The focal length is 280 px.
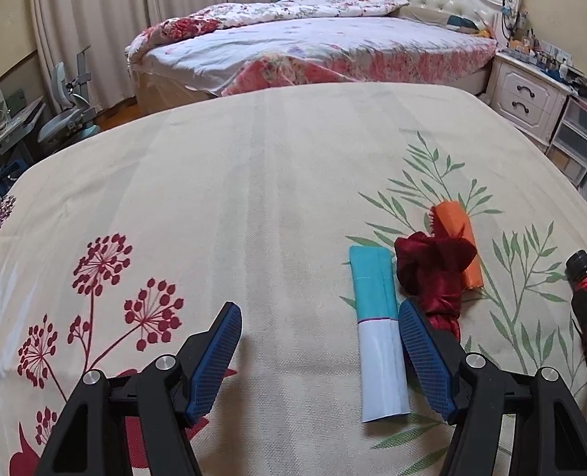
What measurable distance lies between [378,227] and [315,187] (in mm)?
55

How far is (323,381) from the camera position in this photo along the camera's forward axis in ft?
0.366

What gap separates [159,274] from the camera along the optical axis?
156 mm

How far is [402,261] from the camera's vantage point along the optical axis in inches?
4.90

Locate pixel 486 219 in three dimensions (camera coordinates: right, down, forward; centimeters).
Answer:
(13.6, -1.3, 16.2)

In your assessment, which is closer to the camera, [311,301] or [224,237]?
[311,301]

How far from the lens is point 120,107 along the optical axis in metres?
2.115

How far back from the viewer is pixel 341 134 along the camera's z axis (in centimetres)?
23.9

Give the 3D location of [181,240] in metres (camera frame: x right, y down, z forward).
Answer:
(-0.073, 0.002, 0.172)

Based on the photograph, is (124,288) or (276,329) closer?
(276,329)

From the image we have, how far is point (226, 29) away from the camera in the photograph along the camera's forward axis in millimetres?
948

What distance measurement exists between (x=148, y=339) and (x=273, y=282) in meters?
0.077

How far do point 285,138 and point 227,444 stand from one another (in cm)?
23.2

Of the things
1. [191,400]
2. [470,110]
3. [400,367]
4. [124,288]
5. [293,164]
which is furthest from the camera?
[470,110]

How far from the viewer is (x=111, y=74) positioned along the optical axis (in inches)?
72.08

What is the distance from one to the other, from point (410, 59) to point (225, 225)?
0.887m

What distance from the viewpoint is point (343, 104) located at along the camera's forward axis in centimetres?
28.2

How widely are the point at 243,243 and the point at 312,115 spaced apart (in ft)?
0.561

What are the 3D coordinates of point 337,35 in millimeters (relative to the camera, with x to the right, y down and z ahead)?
(116, -605, 664)

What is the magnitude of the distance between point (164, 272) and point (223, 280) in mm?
40

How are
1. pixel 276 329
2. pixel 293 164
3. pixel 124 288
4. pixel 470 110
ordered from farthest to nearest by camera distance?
1. pixel 470 110
2. pixel 293 164
3. pixel 124 288
4. pixel 276 329

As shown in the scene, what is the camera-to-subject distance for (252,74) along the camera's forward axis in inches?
16.66

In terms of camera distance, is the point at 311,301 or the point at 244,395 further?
the point at 311,301
